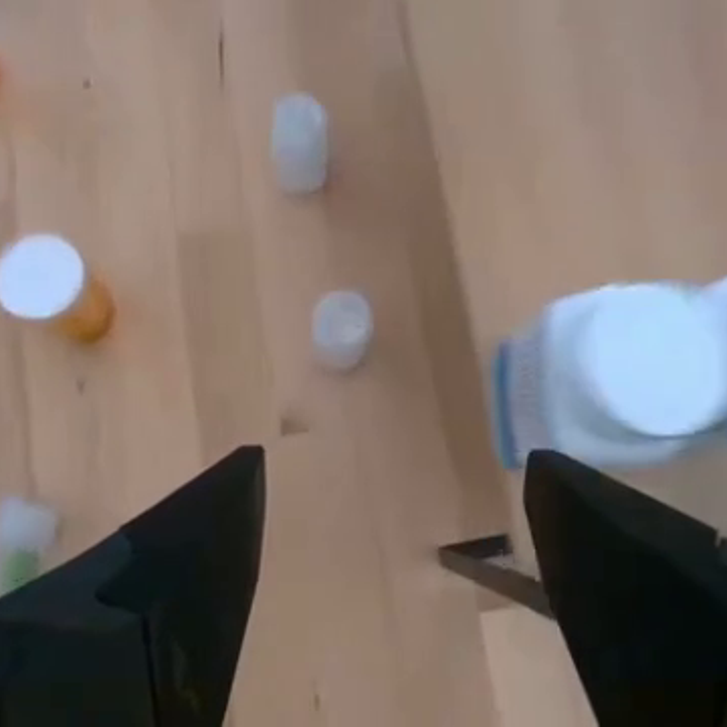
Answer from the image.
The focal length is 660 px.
Question: How far should the jaws open to grab the cap seen at column 39, row 271?
Answer: 44 millimeters

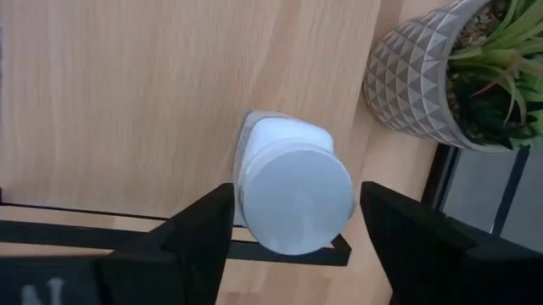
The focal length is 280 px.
Question: How far should the jaws open to grab the round cap?
Answer: 38 millimeters

